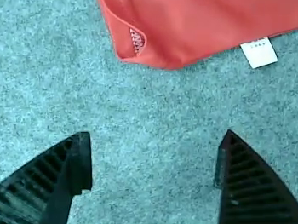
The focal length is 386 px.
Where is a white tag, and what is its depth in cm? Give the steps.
Position in the image: (259, 53)
Edges: (246, 57), (273, 48)
Span in pixels = √((273 − 246)² + (57 − 48)²) = 28 px
Real span ≈ 1.6 cm
Depth = focal length × real span / span in pixels = 386 × 1.6 / 28 = 22.1 cm
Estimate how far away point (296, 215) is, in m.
0.088
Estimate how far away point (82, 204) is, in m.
0.247
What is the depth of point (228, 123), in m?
0.233
